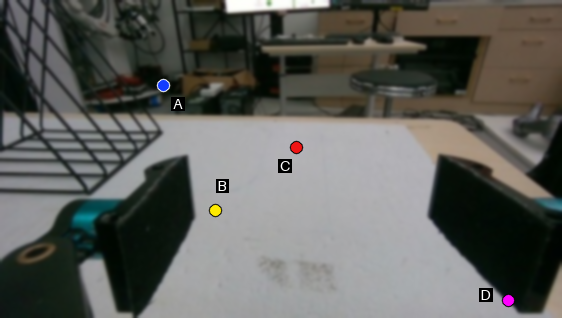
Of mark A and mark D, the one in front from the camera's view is mark D.
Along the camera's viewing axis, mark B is 0.25 m out.
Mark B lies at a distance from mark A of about 3.16 m.
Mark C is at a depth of 0.36 m.
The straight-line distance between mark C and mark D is 0.30 m.
